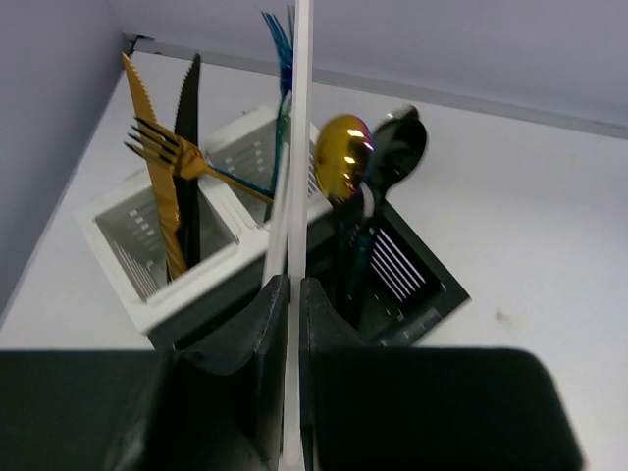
Input: depth of the gold spoon @ (343, 157)
In cm, please. Answer in a sentence.
Output: The gold spoon @ (343, 157) is at a depth of 24 centimeters.
Input: Report the depth value at the gold knife @ (157, 167). In cm, please. Answer in a sentence.
Output: Along the camera's viewing axis, the gold knife @ (157, 167) is 26 centimeters out.
Input: Quick one: the black knife @ (187, 108) nearer the lens than pixel (564, 26)? True or false?
Output: True
